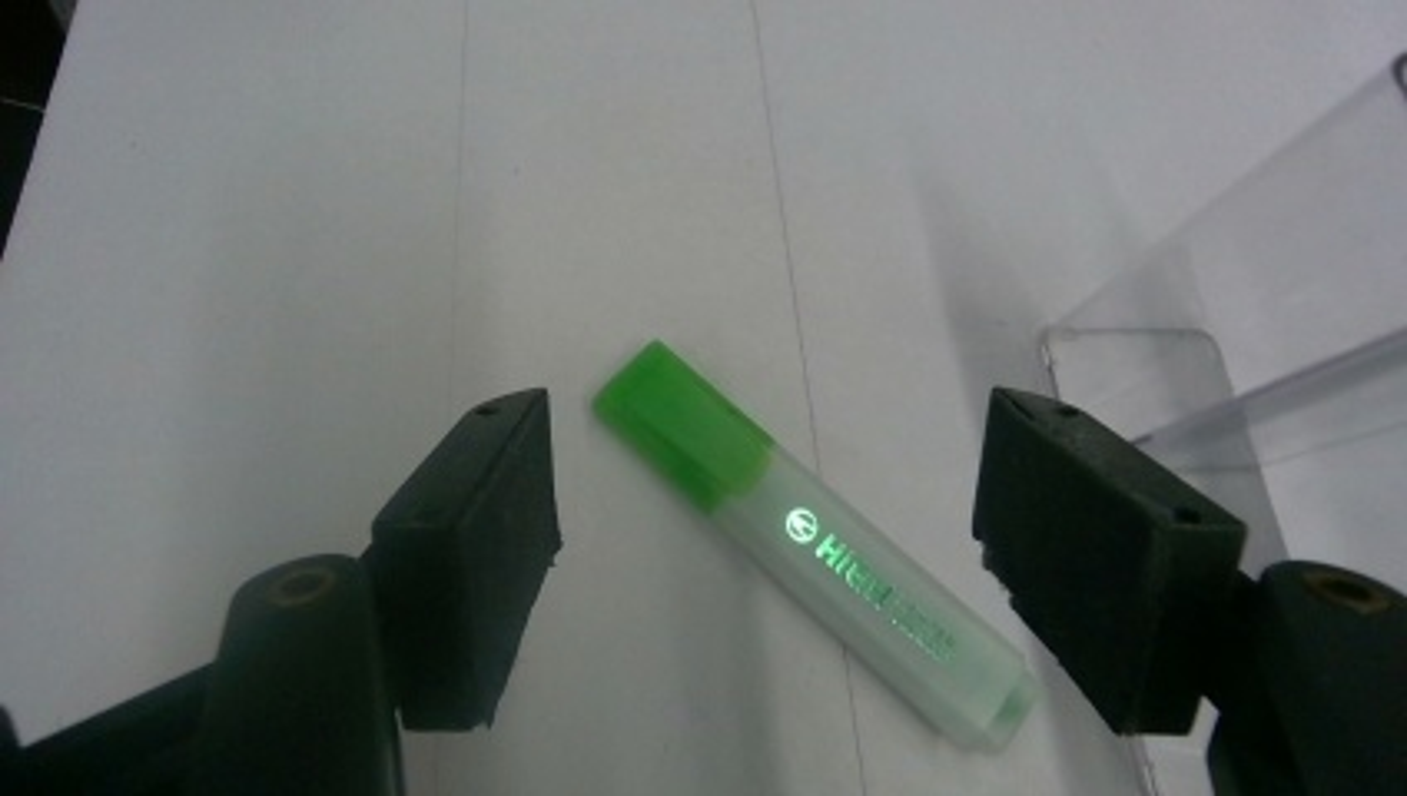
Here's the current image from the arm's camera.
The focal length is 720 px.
- length of the highlighter at 814,552: 120 mm
- camera range to the highlighter at 814,552: 163 mm
- the highlighter at 814,552 physical width: 23 mm
